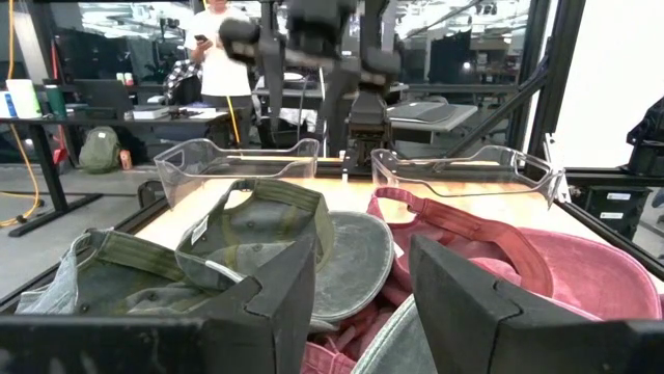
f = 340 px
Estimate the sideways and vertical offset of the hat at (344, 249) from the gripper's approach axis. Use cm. left by 0.1; down by 12.9
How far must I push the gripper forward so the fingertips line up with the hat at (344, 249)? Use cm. 22.3
